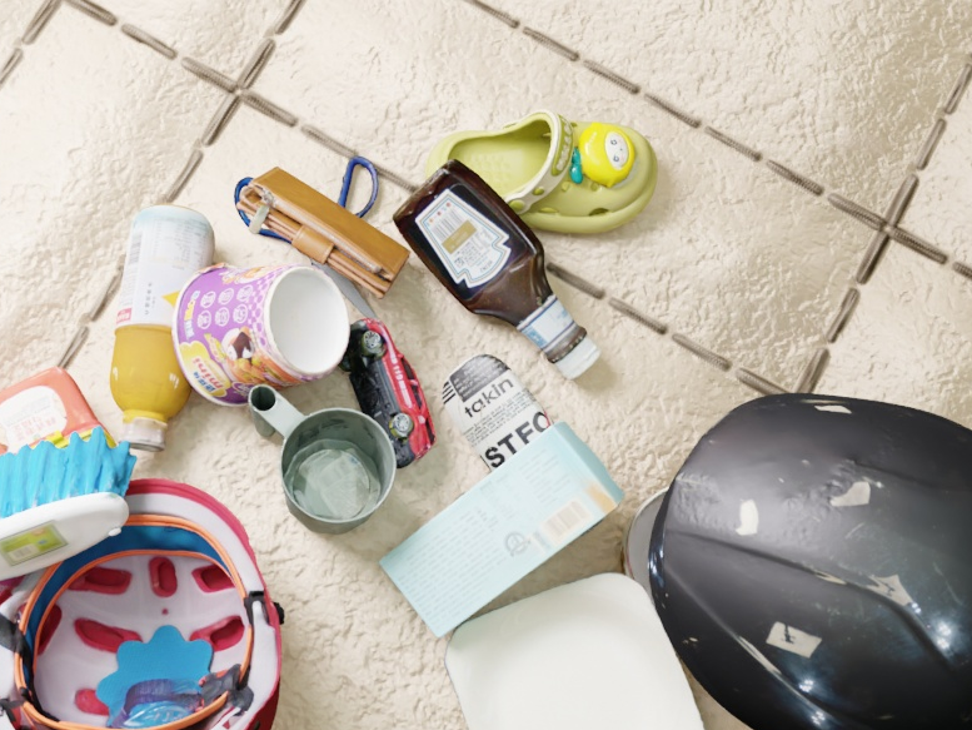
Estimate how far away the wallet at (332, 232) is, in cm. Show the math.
Edges: (242, 183), (395, 278)
True span ≈ 13.9 cm
Span in pixels = √((395 - 242)² + (278 - 183)²) = 180 px
Focal length ≈ 1150 px
Depth = focal length · true span / span in pixels = 1150 · 13.9 / 180 = 88.8 cm
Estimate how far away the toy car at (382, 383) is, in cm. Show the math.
Edges: (351, 326), (430, 449)
True span ≈ 11.5 cm
Span in pixels = √((430 - 351)² + (449 - 326)²) = 146 px
Depth = focal length · true span / span in pixels = 1150 · 11.5 / 146 = 90.6 cm
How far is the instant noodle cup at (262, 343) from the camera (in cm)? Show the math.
Edges: (173, 334), (350, 334)
True span ≈ 13.2 cm
Span in pixels = 350 - 173 = 177 px
Depth = focal length · true span / span in pixels = 1150 · 13.2 / 177 = 85.8 cm
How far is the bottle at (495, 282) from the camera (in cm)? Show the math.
Edges: (421, 186), (593, 366)
True span ≈ 19.7 cm
Span in pixels = √((593 - 421)² + (366 - 186)²) = 249 px
Depth = focal length · true span / span in pixels = 1150 · 19.7 / 249 = 91.0 cm
